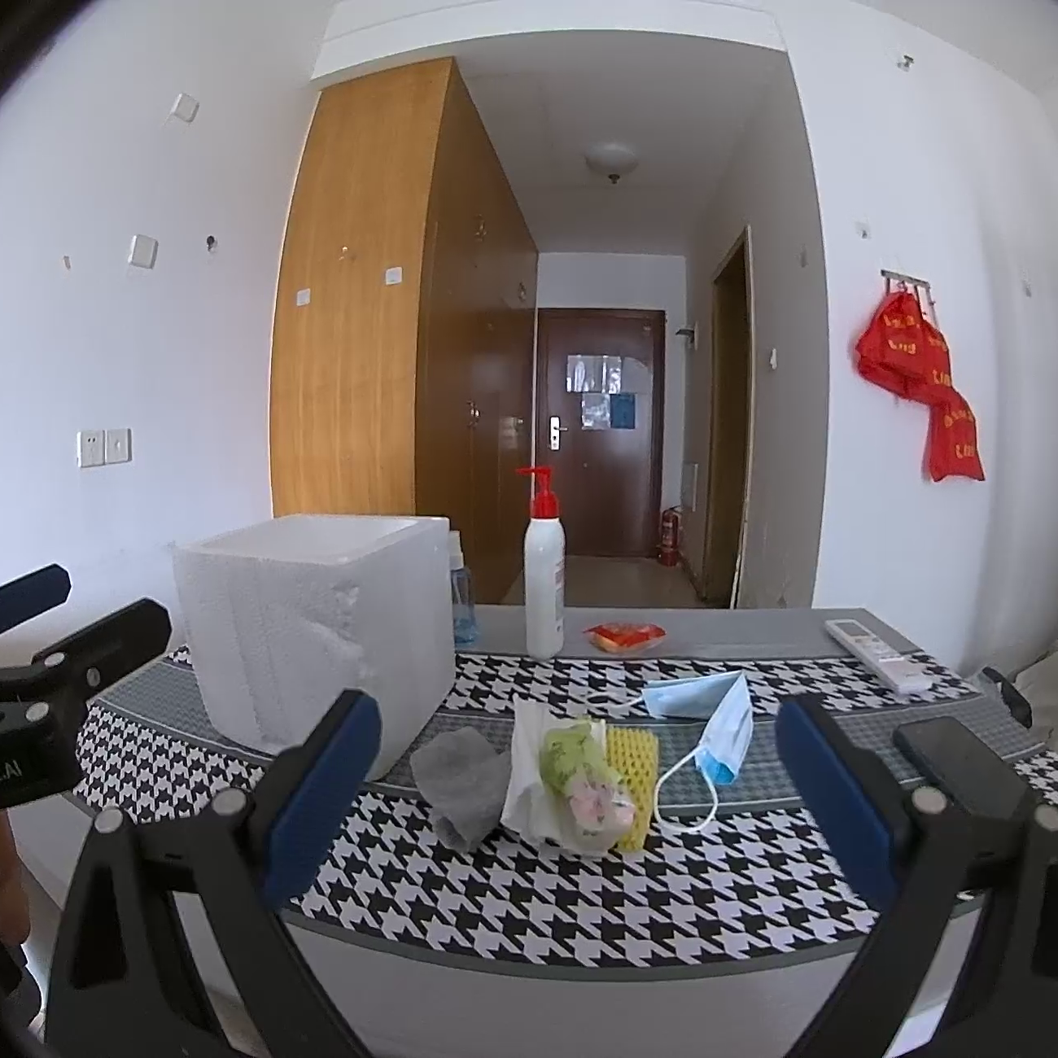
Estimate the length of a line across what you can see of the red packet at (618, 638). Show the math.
True span ≈ 8.4 cm
Edge pixels: (588, 638), (664, 638)
Span in pixels = 664 - 588 = 76 px
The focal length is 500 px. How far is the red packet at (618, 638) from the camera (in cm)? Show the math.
Distance = focal length * true span / span in pixels = 500 * 8.4 / 76 = 55.3 cm
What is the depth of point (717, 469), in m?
2.84
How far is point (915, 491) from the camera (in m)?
1.32
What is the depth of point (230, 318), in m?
1.18
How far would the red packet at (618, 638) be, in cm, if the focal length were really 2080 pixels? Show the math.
Distance = focal length * true span / span in pixels = 2080 * 8.4 / 76 = 229.9 cm
